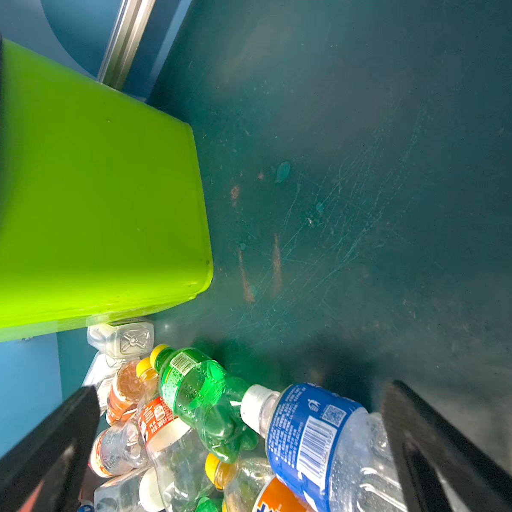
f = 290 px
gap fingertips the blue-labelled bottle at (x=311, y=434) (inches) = 4.8
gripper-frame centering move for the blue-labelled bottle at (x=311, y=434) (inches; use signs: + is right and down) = 2.0, 3.9
